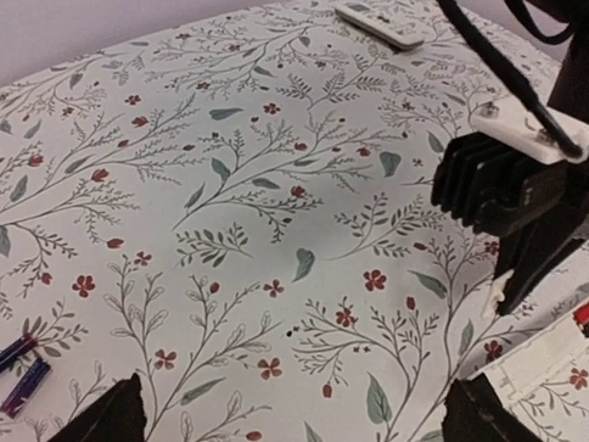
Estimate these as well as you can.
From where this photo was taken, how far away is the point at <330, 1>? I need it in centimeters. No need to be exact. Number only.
58

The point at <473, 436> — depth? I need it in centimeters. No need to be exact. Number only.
8

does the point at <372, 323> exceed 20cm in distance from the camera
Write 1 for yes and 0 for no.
1

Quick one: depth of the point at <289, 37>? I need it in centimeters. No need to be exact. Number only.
49

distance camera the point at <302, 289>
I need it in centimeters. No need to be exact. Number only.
27

